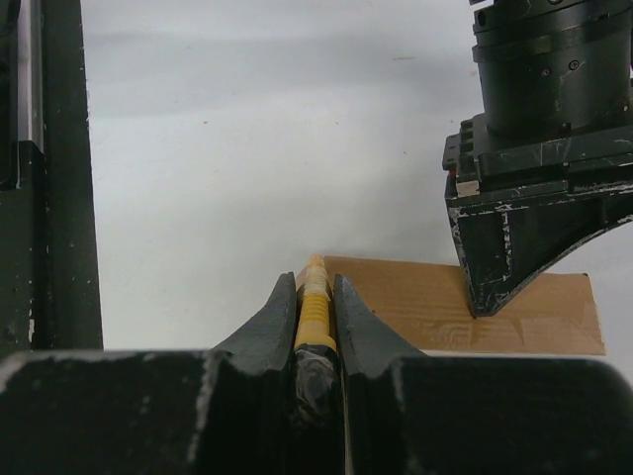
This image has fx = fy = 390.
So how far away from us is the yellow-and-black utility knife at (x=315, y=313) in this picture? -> 10.8 cm
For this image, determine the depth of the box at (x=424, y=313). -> 22.2 cm
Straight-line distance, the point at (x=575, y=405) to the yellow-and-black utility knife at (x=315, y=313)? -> 7.9 cm
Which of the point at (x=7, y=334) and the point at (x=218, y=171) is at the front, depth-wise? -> the point at (x=7, y=334)
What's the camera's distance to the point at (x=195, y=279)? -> 29.4 cm
